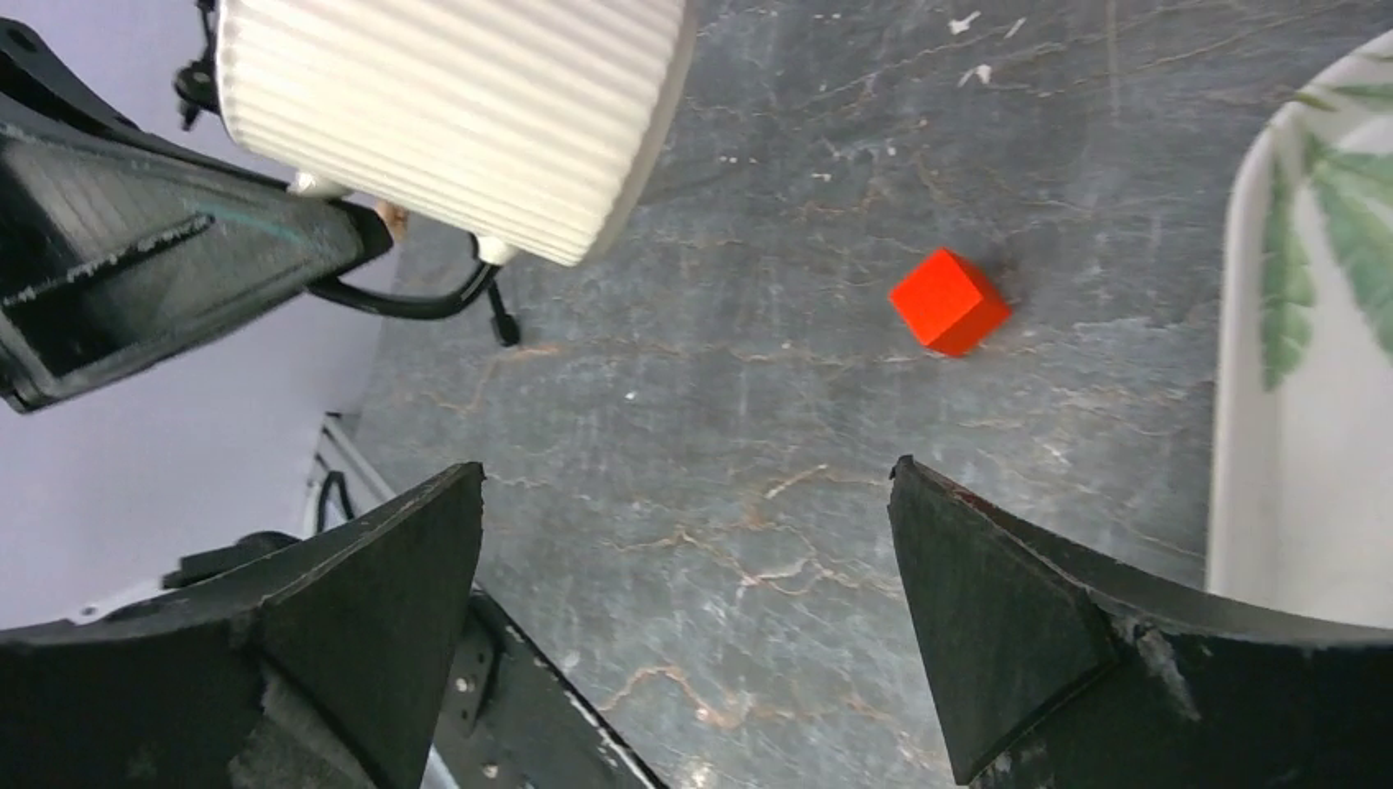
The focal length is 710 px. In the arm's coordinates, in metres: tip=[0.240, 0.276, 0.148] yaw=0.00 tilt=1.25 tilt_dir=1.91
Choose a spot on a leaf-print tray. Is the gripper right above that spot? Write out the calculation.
Leaf-print tray: at (1303, 411)
Spot straight below the gripper: (968, 506)
Offset right in the picture ~ 0.093 m
Offset up in the picture ~ 0.020 m
Picture right, in the arm's axes = (cos(yaw), sin(yaw)) = (cos(0.00), sin(0.00)) = (1.000, 0.000)
Picture up, in the arm's axes = (-sin(yaw), cos(yaw)) = (0.000, 1.000)
Move = offset right * picture right + offset up * picture up = 0.093 * (1.000, 0.000) + 0.020 * (0.000, 1.000) = (0.093, 0.020) m
Target = tip + move = (0.240, 0.276) + (0.093, 0.020) = (0.333, 0.296) m
Distance to move = sqrt(0.093**2 + 0.020**2) = 0.095 m
Lined up (within 0.02 m)? 0.095 >= 0.02, so no
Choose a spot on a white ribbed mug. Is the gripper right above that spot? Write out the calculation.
White ribbed mug: at (480, 110)
Spot straight below the gripper: (968, 506)
Offset right in the picture ~ -0.024 m
Offset up in the picture ~ 0.078 m
Picture right, in the arm's axes = (cos(yaw), sin(yaw)) = (cos(0.00), sin(0.00)) = (1.000, 0.000)
Picture up, in the arm's axes = (-sin(yaw), cos(yaw)) = (0.000, 1.000)
Move = offset right * picture right + offset up * picture up = -0.024 * (1.000, 0.000) + 0.078 * (0.000, 1.000) = (-0.024, 0.078) m
Target = tip + move = (0.240, 0.276) + (-0.024, 0.078) = (0.216, 0.354) m
Distance to move = sqrt((-0.024)**2 + 0.078**2) = 0.082 m
Lined up (within 0.02 m)? 0.082 >= 0.02, so no
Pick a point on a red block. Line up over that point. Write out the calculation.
Red block: at (945, 299)
Spot straight below the gripper: (968, 506)
Offset right in the picture ~ 0.009 m, ignoring height (the point only appears left of the landing spot because of the viewpoint)
Offset up in the picture ~ 0.066 m
Picture right, in the arm's axes = (cos(yaw), sin(yaw)) = (cos(0.00), sin(0.00)) = (1.000, 0.000)
Picture up, in the arm's axes = (-sin(yaw), cos(yaw)) = (0.000, 1.000)
Move = offset right * picture right + offset up * picture up = 0.009 * (1.000, 0.000) + 0.066 * (0.000, 1.000) = (0.009, 0.066) m
Target = tip + move = (0.240, 0.276) + (0.009, 0.066) = (0.249, 0.342) m
Distance to move = sqrt(0.009**2 + 0.066**2) = 0.067 m
Lined up before the move (within 0.02 m)? 0.067 >= 0.02, so no
